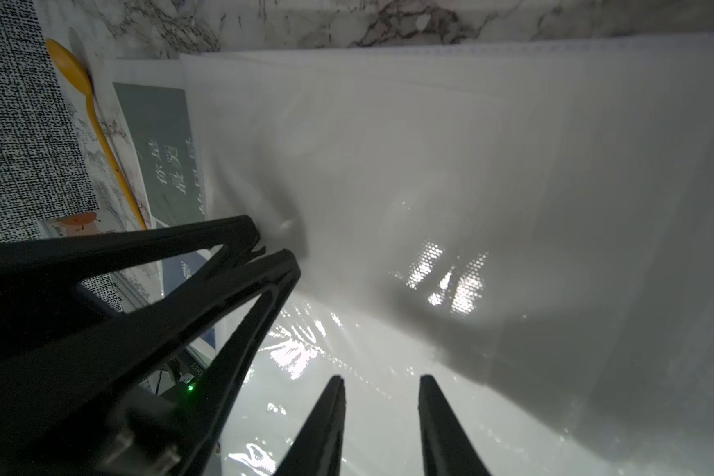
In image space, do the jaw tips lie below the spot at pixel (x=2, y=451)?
no
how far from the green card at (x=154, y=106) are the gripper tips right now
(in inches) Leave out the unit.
8.7
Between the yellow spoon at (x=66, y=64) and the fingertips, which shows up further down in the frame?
the fingertips
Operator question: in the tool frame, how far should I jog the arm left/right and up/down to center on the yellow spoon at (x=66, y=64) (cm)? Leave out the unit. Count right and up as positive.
(-30.1, 11.0)
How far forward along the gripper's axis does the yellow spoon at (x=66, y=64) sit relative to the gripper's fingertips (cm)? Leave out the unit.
23.5
